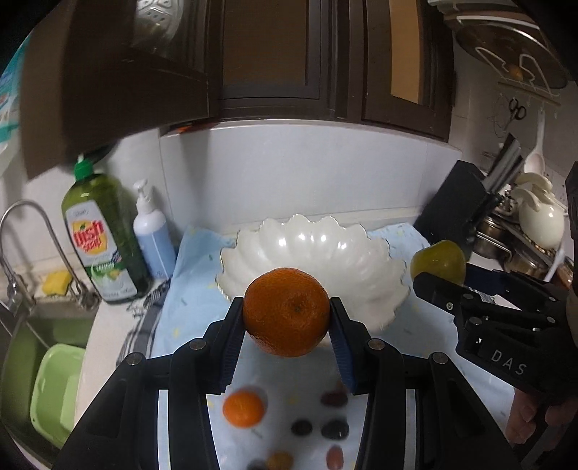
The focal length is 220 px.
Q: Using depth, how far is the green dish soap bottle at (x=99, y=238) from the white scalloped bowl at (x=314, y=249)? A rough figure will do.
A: 378mm
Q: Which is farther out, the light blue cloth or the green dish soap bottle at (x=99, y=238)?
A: the light blue cloth
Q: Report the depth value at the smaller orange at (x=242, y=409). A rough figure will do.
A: 175mm
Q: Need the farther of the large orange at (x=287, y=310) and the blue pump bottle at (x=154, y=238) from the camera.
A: the blue pump bottle
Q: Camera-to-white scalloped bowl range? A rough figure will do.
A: 427mm
